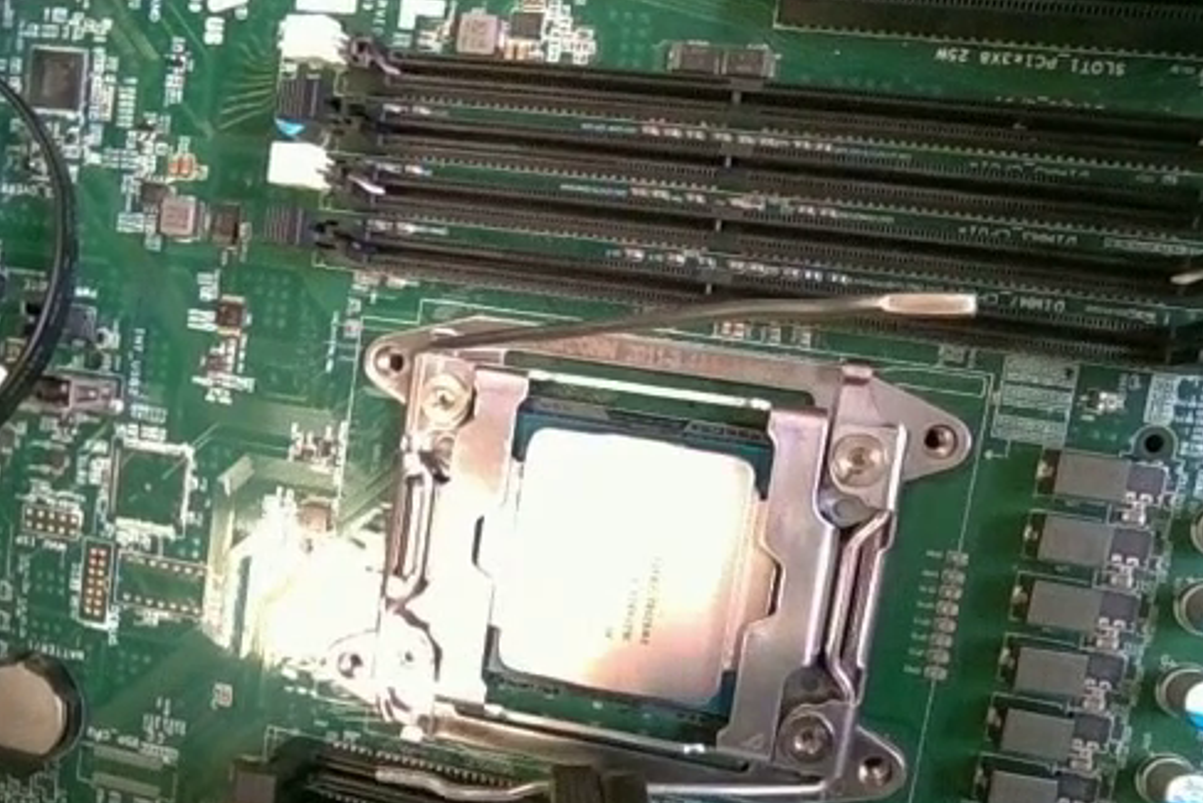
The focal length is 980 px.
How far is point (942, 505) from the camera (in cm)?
15.9
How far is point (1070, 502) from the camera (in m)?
0.153
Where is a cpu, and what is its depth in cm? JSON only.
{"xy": [621, 552], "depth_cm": 16.2}
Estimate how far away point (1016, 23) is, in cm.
14.8
